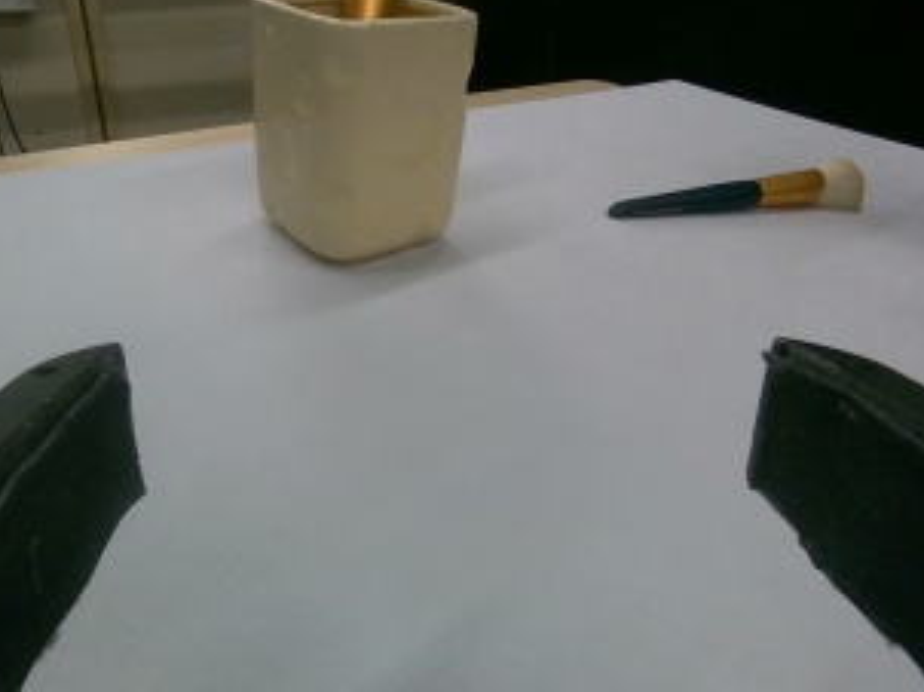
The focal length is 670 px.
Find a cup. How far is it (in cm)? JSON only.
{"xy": [362, 117], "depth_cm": 27.2}
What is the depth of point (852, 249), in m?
0.366
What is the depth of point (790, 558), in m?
0.188
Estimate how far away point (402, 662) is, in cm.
15.7
